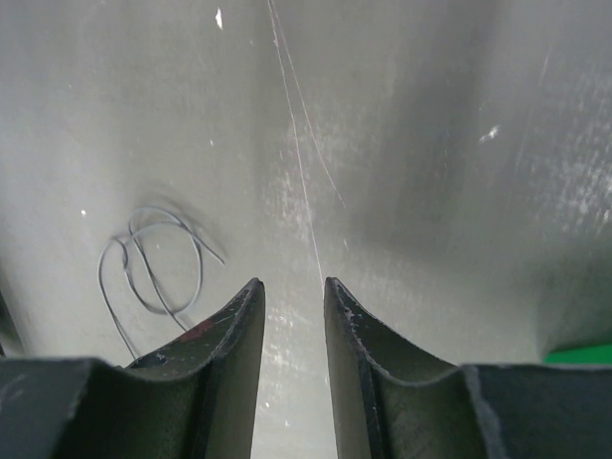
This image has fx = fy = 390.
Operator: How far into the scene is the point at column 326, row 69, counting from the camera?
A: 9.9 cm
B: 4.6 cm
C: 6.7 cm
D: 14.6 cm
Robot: D: 14.6 cm
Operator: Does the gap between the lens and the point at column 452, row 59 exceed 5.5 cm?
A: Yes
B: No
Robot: A: Yes
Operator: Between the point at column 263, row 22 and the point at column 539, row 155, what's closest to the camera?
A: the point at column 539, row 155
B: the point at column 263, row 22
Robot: A: the point at column 539, row 155
